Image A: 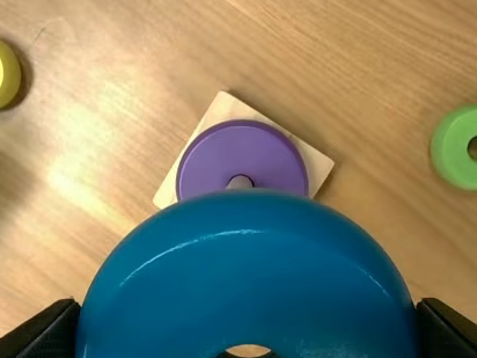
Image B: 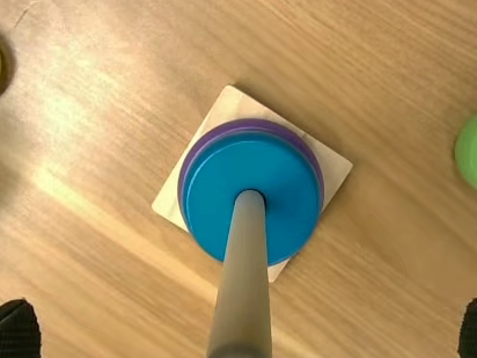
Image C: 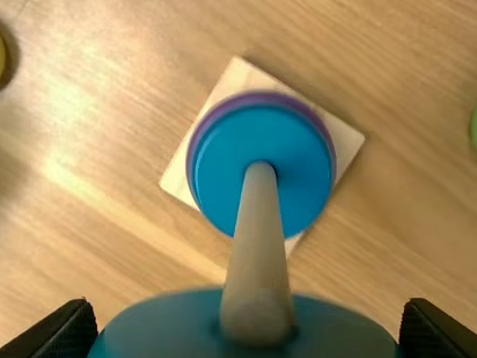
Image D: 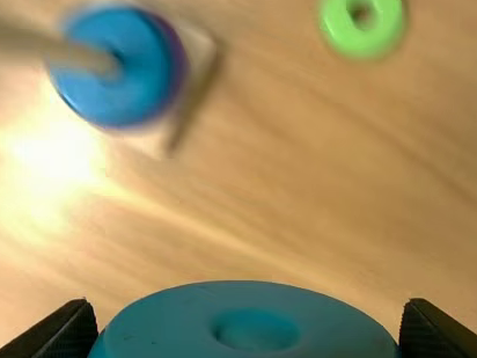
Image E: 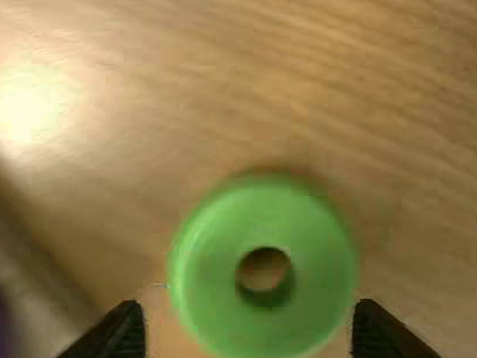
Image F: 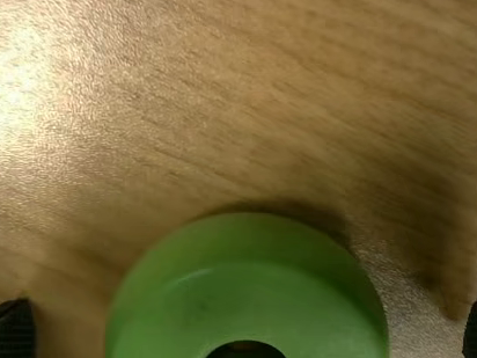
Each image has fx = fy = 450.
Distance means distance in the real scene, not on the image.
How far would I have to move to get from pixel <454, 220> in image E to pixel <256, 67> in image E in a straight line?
8.0 centimetres
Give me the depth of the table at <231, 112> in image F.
It's roughly 8.4 centimetres from the lens.
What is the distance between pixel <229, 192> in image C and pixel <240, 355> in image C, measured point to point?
Around 13.6 centimetres, point to point.
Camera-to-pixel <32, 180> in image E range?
I'd say 14.1 centimetres.
